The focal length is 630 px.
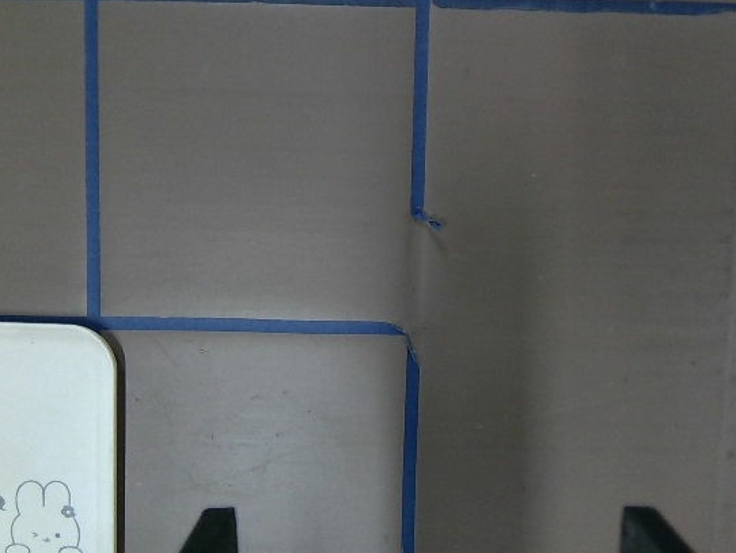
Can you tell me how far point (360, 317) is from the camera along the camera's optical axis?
1.555 feet

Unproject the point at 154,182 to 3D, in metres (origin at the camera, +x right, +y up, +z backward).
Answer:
(-0.158, 0.069, -0.473)

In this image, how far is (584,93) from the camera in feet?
1.519

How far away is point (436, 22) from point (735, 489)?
42.1cm

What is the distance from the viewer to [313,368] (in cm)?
47.7

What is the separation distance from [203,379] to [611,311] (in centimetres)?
31.3

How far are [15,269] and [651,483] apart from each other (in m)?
0.508

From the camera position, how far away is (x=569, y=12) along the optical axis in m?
0.461

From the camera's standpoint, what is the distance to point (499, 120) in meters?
0.465

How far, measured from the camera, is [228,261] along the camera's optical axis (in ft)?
1.557

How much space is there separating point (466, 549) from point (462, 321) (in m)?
0.178

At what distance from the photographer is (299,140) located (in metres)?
0.469

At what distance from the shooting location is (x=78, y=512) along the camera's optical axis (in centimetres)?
48.4

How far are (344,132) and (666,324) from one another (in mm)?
281

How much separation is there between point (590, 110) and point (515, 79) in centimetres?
6.0

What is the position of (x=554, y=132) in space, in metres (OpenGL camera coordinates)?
(0.138, 0.106, -0.465)

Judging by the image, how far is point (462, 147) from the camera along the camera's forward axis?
46.6 centimetres

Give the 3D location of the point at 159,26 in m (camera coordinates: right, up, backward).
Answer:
(-0.152, 0.182, -0.468)
